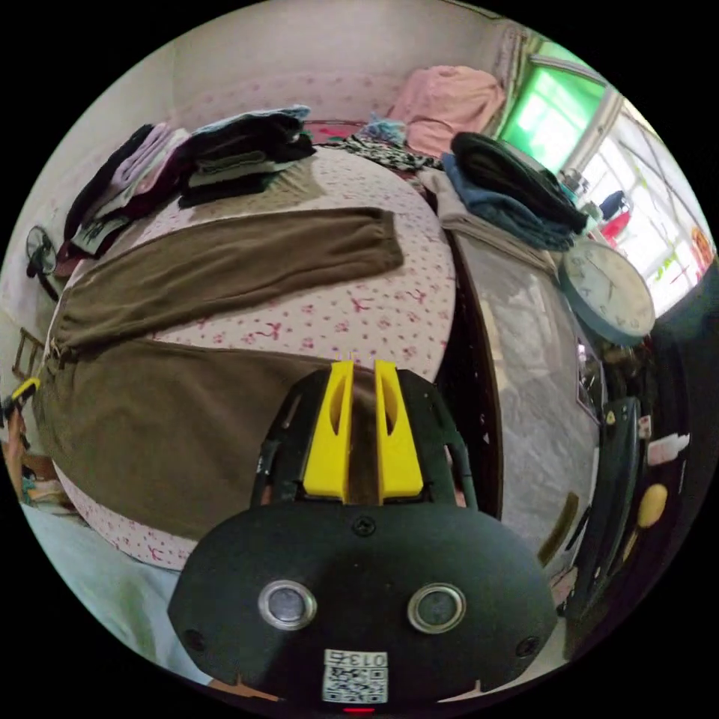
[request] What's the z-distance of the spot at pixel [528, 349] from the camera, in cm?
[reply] about 28.0 centimeters
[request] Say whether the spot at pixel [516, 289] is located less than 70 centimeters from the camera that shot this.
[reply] yes
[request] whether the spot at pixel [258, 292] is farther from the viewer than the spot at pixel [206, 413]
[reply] yes
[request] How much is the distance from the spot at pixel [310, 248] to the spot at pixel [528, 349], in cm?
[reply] about 39.3 centimeters
